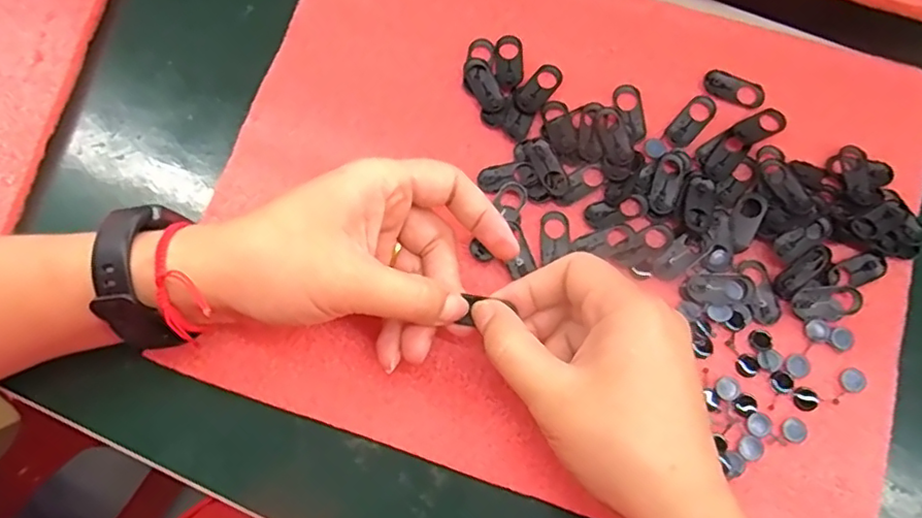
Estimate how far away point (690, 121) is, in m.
0.308
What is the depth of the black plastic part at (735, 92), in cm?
31.1
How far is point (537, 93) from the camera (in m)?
0.311
